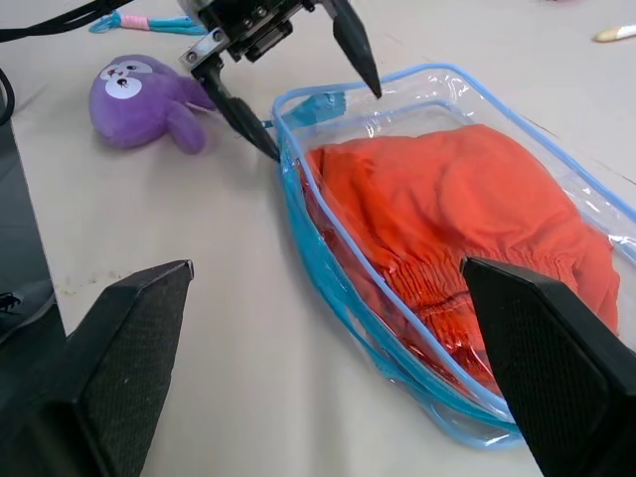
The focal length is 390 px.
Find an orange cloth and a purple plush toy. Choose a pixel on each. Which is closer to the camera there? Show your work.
Orange cloth: pixel (427, 201), depth ≈ 22.6 cm
Purple plush toy: pixel (140, 98), depth ≈ 28.0 cm
Comparison: 22.6 < 28.0
Answer: orange cloth
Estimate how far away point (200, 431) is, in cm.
17.9
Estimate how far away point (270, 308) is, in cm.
21.9
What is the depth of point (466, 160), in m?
0.25
